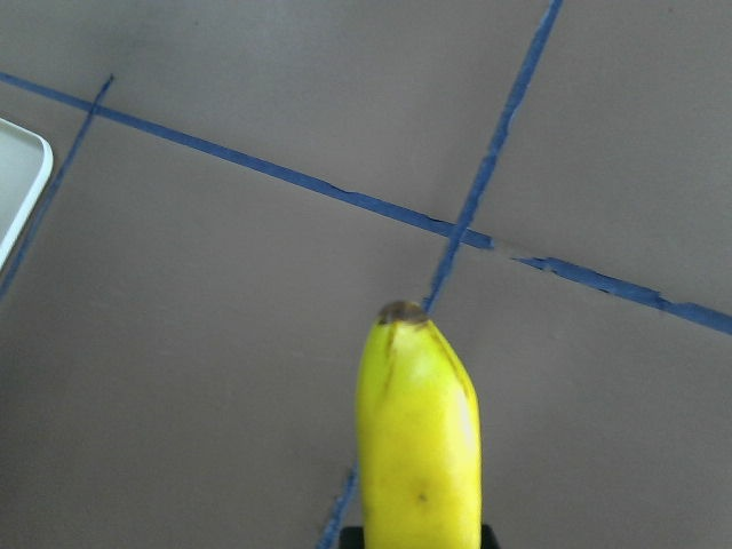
In camera coordinates, the surface at (436, 336) has a depth of 12.8 cm.
The surface at (436, 336) and the surface at (452, 223) sit about 24.8 cm from each other.
The surface at (281, 460) sits 37.2 cm from the camera.
In this image, the depth of the surface at (326, 244) is roughly 40.3 cm.
